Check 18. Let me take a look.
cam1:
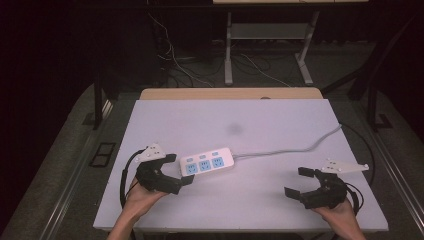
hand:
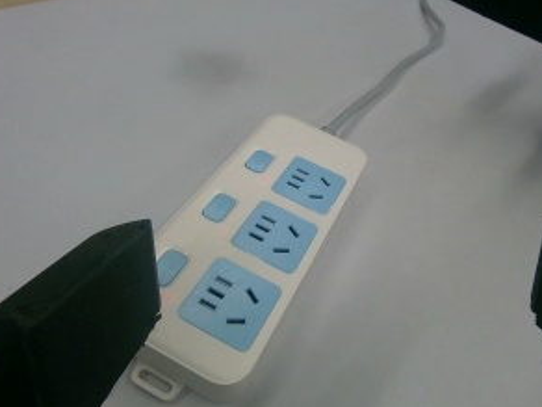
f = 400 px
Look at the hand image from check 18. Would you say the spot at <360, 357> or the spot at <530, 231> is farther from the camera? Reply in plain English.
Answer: It's the spot at <530, 231>.
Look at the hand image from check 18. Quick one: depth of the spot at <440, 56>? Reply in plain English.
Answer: The spot at <440, 56> sits about 41.3 centimeters away.
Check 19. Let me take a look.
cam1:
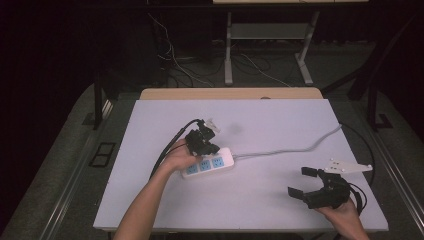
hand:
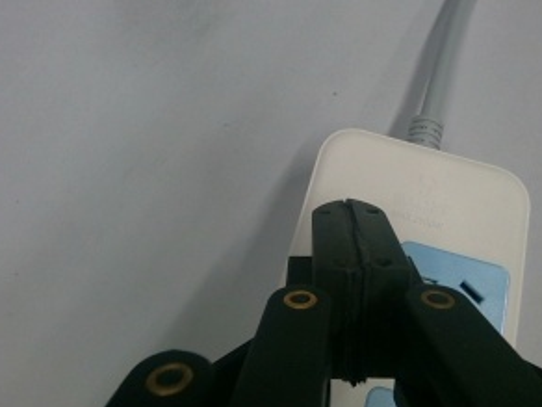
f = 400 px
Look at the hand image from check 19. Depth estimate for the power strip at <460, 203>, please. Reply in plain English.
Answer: That's 12.3 centimeters.
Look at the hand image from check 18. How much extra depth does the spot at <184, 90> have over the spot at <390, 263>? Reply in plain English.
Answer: The spot at <184, 90> sits 8.4 centimeters further back.
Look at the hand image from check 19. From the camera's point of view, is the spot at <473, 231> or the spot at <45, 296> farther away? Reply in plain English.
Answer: The spot at <45, 296> is deeper.
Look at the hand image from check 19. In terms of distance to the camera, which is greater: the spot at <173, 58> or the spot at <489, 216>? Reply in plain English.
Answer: That would be the spot at <173, 58>.
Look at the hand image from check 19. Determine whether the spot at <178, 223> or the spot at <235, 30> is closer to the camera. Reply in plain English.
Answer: I'd say the spot at <178, 223>.
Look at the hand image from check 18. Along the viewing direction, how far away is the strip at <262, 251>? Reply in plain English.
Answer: 19.7 centimeters.
